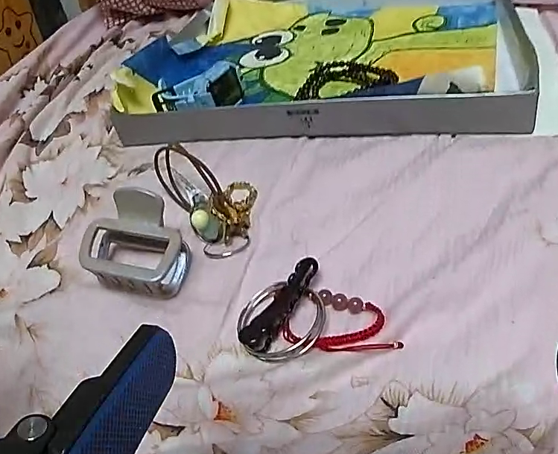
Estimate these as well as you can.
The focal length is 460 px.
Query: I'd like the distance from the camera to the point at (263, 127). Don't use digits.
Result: thirty-four centimetres
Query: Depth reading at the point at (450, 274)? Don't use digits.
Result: twenty-two centimetres
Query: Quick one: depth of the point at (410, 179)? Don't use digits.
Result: twenty-seven centimetres
